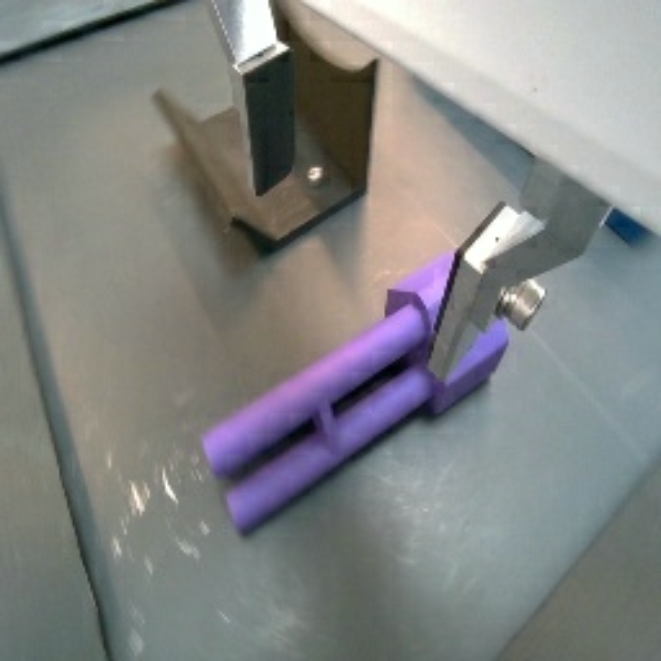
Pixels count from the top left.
1. Please identify which of point [455, 435] and point [551, 210] is nearest the camera. Tell me briefly.
Point [551, 210].
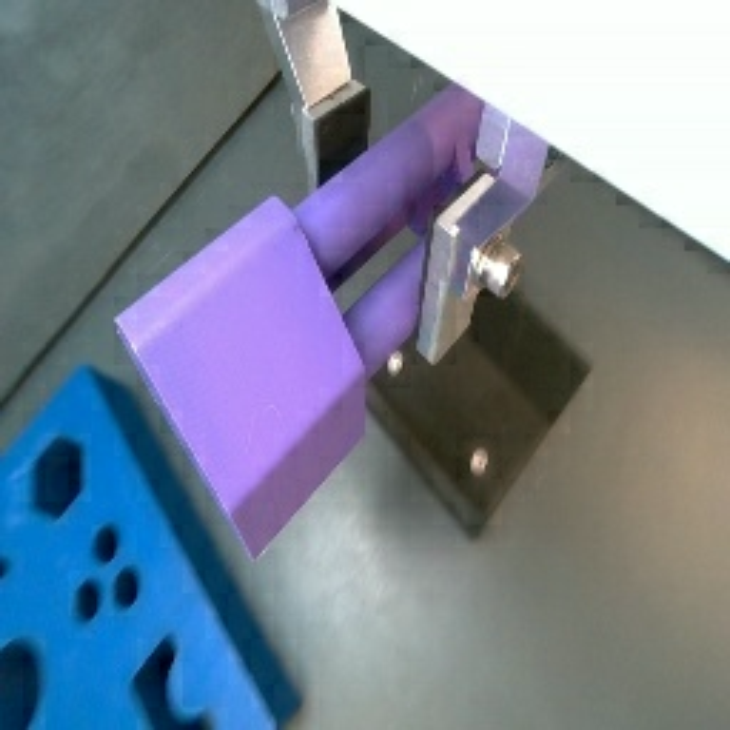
2. Please identify which of point [540, 283] and point [158, 252] is nearest the camera. Tell me briefly.
Point [540, 283].
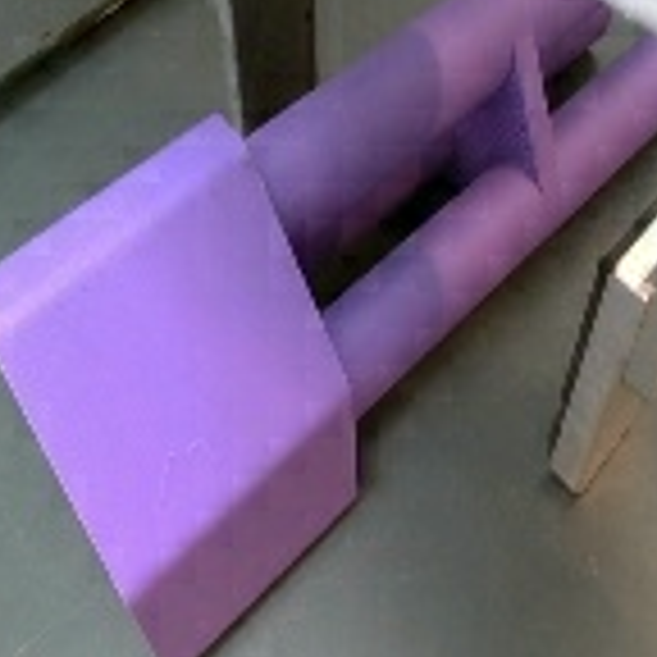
3. Please identify which of point [47, 116] and point [294, 435] is nearest the camera. Tell me briefly.
Point [294, 435].
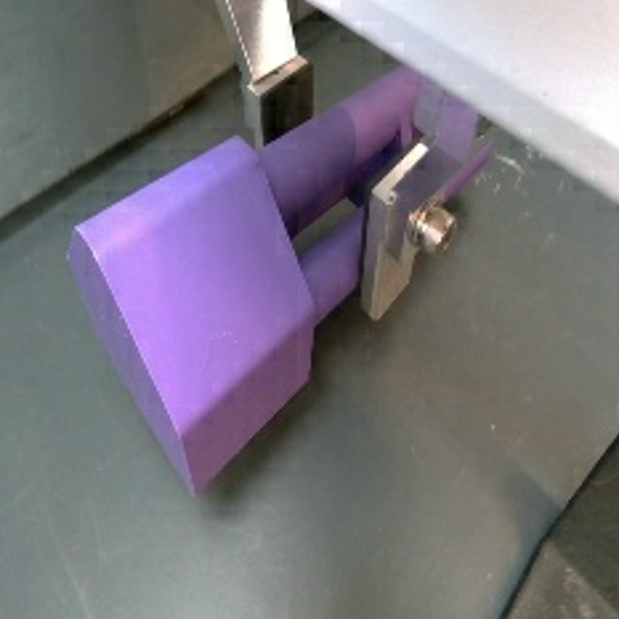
4. Please identify which of point [378, 617] and point [25, 6] is nearest the camera. Tell me briefly.
Point [378, 617].
